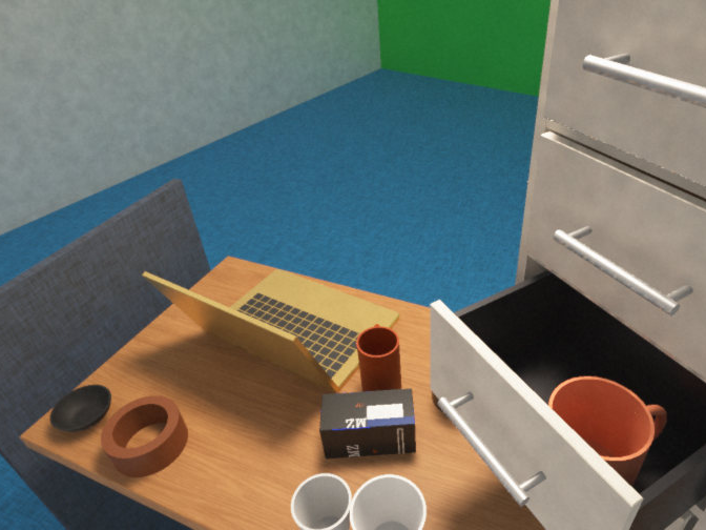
closer one (the point at 243,309, the mug at 379,366) - The mug at 379,366.
the point at 609,459 depth estimate - 0.418 m.
depth separation the point at 568,26 to the bowl at 81,408 - 0.462 m.
range to the laptop at 292,312 - 1.000 m.
